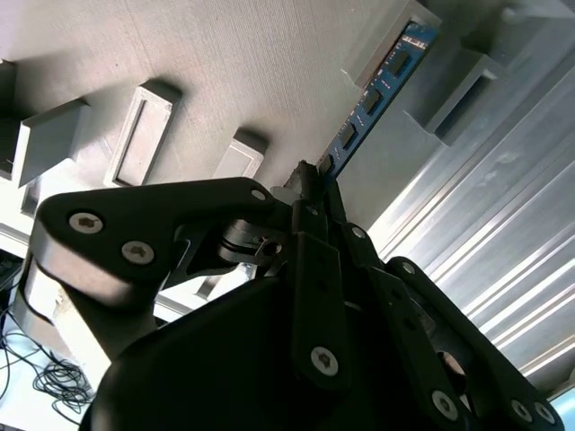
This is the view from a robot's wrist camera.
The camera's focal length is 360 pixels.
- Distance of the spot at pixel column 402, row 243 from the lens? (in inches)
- Estimated at 8.4 in.
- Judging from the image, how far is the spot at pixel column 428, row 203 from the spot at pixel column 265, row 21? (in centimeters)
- Close to 12.6 cm.
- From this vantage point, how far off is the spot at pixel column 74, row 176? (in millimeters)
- It's about 195 mm away.
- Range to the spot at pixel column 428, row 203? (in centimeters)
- 19.9 cm or so.
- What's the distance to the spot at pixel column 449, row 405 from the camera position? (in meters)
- 0.068 m, roughly.
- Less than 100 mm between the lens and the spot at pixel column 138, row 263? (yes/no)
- Yes
